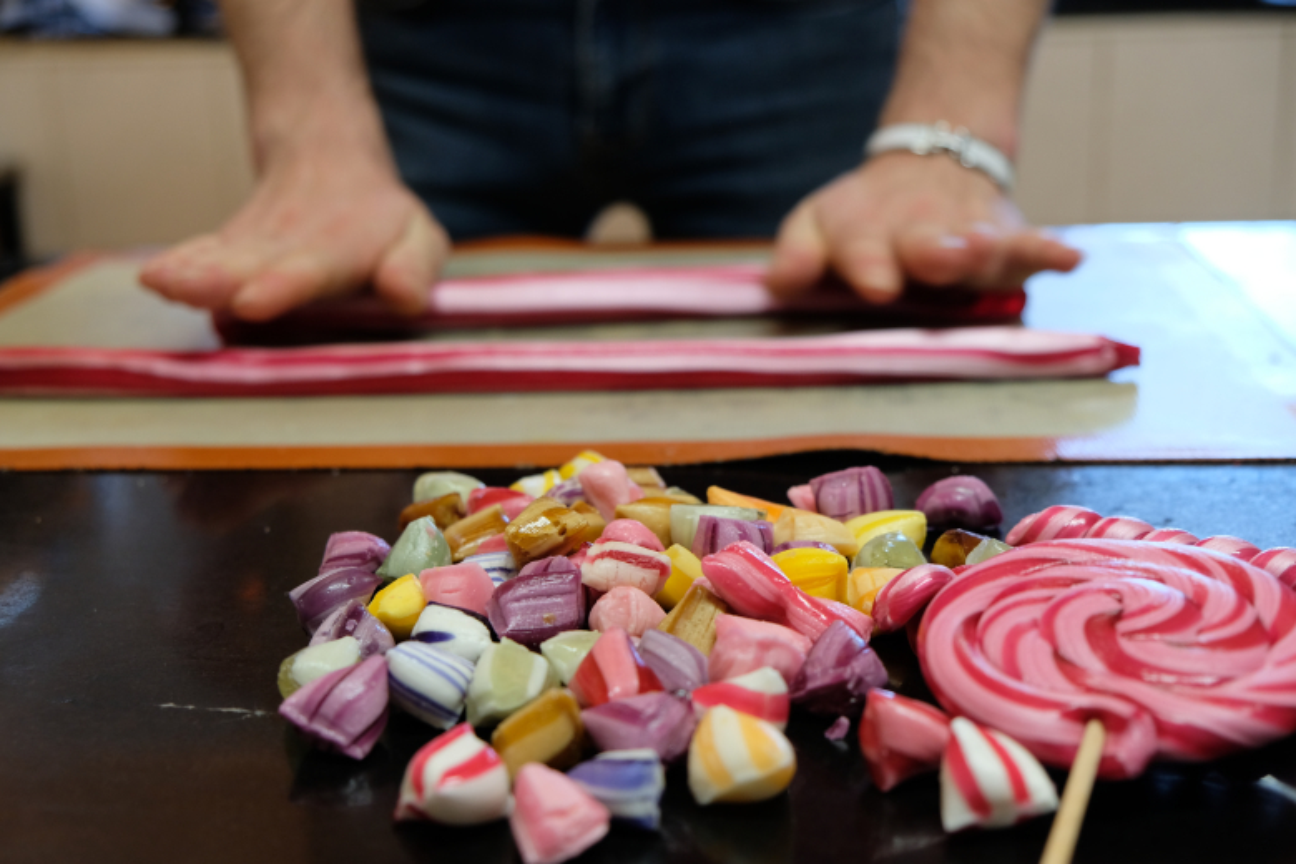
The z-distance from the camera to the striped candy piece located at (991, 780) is three hundred nine millimetres.
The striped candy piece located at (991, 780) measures eighteen millimetres across.
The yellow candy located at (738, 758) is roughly sixteen millimetres across.
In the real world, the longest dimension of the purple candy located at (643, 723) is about twenty-one millimetres.
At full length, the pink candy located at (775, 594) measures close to thirty-seven millimetres.
